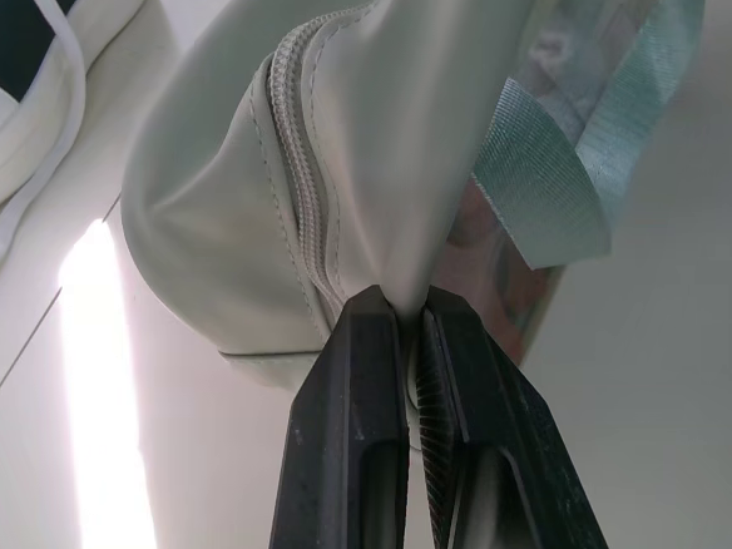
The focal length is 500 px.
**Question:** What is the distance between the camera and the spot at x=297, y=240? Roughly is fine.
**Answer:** 10cm

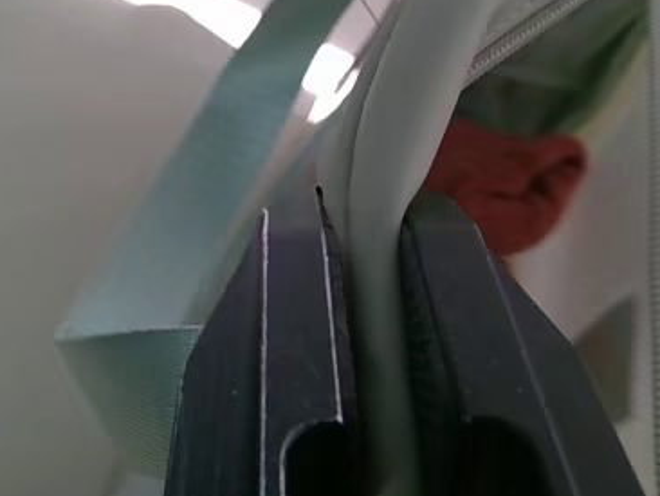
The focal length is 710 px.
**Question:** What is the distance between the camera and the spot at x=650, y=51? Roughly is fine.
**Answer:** 12cm

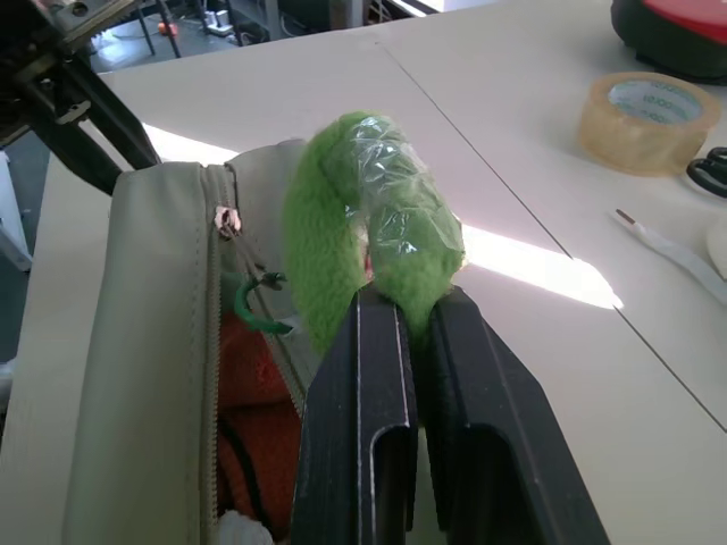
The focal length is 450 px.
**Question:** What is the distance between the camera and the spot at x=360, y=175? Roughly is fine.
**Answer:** 10cm

